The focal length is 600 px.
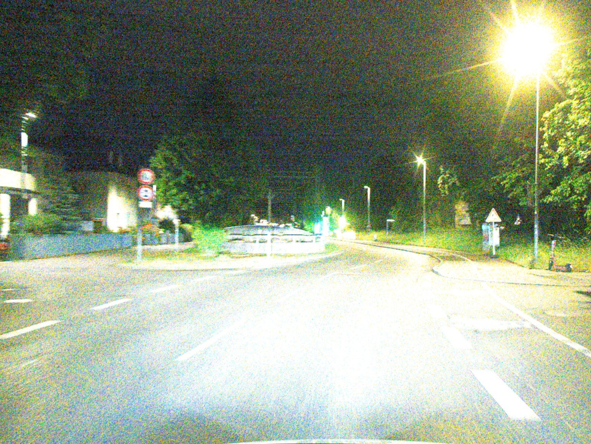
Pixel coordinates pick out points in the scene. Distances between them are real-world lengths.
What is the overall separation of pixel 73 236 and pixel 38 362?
2942cm

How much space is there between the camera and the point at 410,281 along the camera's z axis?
733 inches

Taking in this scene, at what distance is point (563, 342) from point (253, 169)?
66.1 feet

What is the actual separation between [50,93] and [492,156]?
31239mm

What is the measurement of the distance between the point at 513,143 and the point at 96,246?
83.7ft

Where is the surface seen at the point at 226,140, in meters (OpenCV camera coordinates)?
(-3.17, -3.62, 27.68)

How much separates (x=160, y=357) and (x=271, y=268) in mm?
16619

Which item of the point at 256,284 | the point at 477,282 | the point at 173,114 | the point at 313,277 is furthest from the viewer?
the point at 173,114

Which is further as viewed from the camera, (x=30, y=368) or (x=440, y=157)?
(x=440, y=157)

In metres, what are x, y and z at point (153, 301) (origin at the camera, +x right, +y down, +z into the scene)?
(-2.99, 1.60, 12.63)

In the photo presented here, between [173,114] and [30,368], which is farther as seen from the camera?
[173,114]

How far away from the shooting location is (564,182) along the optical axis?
87.0 ft

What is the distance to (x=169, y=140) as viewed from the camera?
28.7m

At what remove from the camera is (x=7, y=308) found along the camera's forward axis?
39.1 feet

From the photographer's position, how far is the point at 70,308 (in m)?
11.7

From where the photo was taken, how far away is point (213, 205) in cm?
2785

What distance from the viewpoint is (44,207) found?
34736mm

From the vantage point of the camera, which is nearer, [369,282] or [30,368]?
[30,368]

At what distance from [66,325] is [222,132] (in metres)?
19.1

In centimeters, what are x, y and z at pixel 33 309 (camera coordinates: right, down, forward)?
(-505, 161, 1169)

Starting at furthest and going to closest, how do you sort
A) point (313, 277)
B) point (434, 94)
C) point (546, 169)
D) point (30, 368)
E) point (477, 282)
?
point (434, 94)
point (546, 169)
point (313, 277)
point (477, 282)
point (30, 368)

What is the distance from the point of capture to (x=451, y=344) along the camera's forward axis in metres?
7.95

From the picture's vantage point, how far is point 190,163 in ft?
87.5
